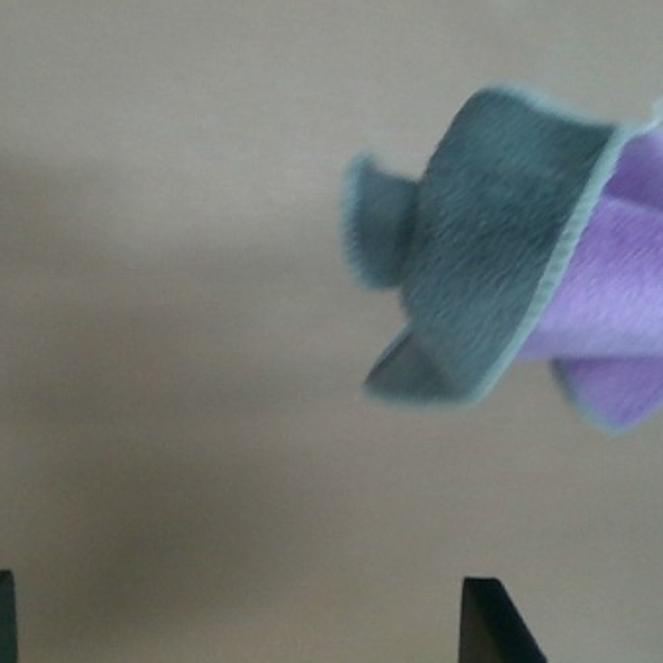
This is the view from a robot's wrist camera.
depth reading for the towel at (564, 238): 0.21 meters
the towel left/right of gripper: Right
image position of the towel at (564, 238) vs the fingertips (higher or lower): Higher
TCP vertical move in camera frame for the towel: Up
